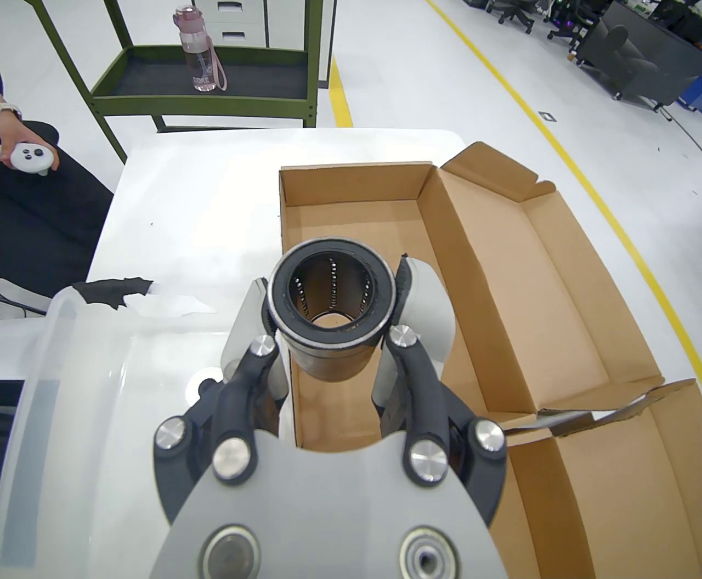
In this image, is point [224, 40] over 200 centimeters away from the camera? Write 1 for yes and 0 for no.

0

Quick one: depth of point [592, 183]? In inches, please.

56.1 inches

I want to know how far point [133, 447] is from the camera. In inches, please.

9.5 inches

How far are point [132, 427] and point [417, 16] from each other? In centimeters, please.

349.0 centimeters

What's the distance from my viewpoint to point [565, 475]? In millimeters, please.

199 millimeters

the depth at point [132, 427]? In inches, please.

9.8 inches

